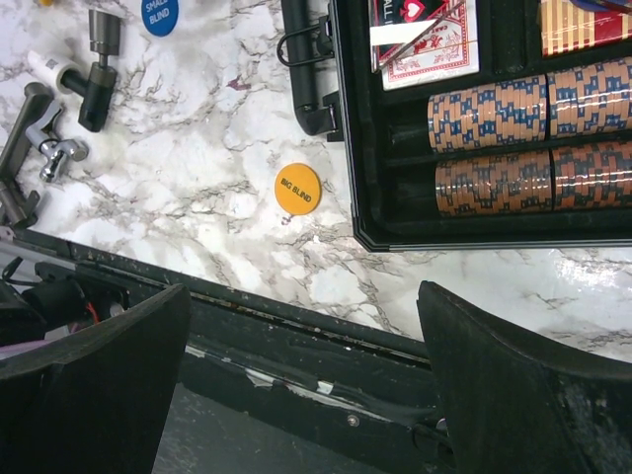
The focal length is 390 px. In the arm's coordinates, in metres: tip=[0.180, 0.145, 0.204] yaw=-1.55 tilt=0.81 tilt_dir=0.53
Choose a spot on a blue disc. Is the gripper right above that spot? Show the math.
Blue disc: pixel (161, 20)
Going straight down, the gripper lands at: (408, 229)
Error right in the image ≈ -0.264 m
Error up in the image ≈ 0.197 m
Image right, in the arm's axes = (cos(yaw), sin(yaw)) = (cos(-1.55), sin(-1.55)) = (0.021, -1.000)
Image up, in the arm's axes = (-sin(yaw), cos(yaw)) = (1.000, 0.021)
Move = error right × image right + error up × image up = -0.264 × (0.021, -1.000) + 0.197 × (1.000, 0.021) = (0.191, 0.268) m
Target = tip + move = (0.180, 0.145) + (0.191, 0.268) = (0.371, 0.413) m
Length of the move = √(0.191² + 0.268²) = 0.329 m
Lined up (within 0.02 m)? 0.329 ≥ 0.02, so no
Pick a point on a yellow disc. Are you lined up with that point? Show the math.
Yellow disc: pixel (297, 185)
Going straight down, the gripper lands at: (408, 229)
Error right in the image ≈ -0.111 m
Error up in the image ≈ 0.029 m
Image right, in the arm's axes = (cos(yaw), sin(yaw)) = (cos(-1.55), sin(-1.55)) = (0.021, -1.000)
Image up, in the arm's axes = (-sin(yaw), cos(yaw)) = (1.000, 0.021)
Move = error right × image right + error up × image up = -0.111 × (0.021, -1.000) + 0.029 × (1.000, 0.021) = (0.027, 0.112) m
Target = tip + move = (0.180, 0.145) + (0.027, 0.112) = (0.207, 0.257) m
Length of the move = √(0.027² + 0.112²) = 0.115 m
Lined up (within 0.02 m)? 0.115 ≥ 0.02, so no
